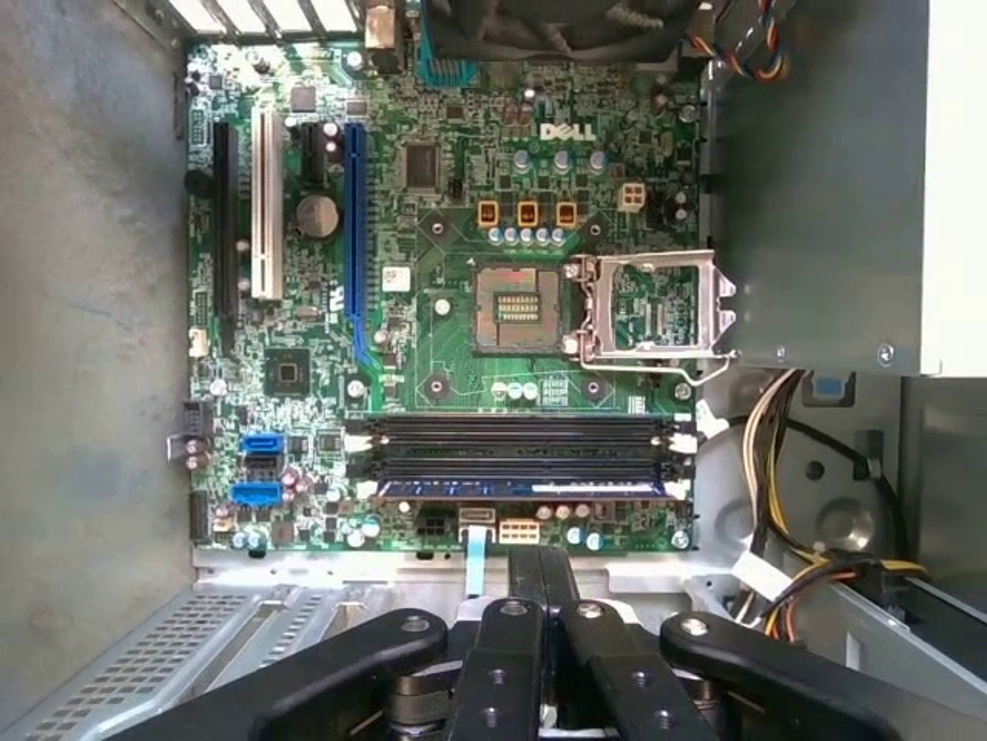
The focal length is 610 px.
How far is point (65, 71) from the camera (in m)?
0.215
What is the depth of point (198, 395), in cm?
29.4
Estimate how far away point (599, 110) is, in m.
0.289
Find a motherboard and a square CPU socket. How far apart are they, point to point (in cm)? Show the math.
Motherboard: pixel (403, 224), depth ~ 29.2 cm
Square CPU socket: pixel (515, 297), depth ~ 29.2 cm
Gap in the image plane ~ 6.4 cm
Depth gap = 29.2 - 29.2 = 0.0 cm
Total distance = sqrt(gap in the image plane**2 + depth gap**2) = sqrt(6.4**2 + 0.0**2) = 6.4 cm
